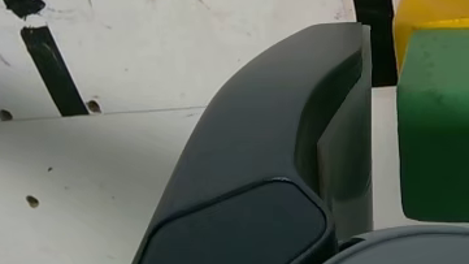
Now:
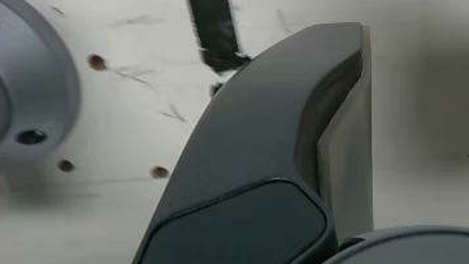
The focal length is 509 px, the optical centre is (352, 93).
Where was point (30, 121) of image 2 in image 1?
out of view
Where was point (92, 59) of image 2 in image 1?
out of view
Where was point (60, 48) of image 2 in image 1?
out of view
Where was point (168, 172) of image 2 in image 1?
[11, 114]
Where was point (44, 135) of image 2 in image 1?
out of view
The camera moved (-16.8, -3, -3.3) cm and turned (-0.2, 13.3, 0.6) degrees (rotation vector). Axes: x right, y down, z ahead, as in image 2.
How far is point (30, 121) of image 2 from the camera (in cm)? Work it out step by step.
Match in image 1: out of view, so can't triangulate
Estimated depth ≈ 24.5 cm
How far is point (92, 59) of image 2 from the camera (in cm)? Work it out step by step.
Match in image 1: out of view, so can't triangulate
Estimated depth ≈ 25.0 cm
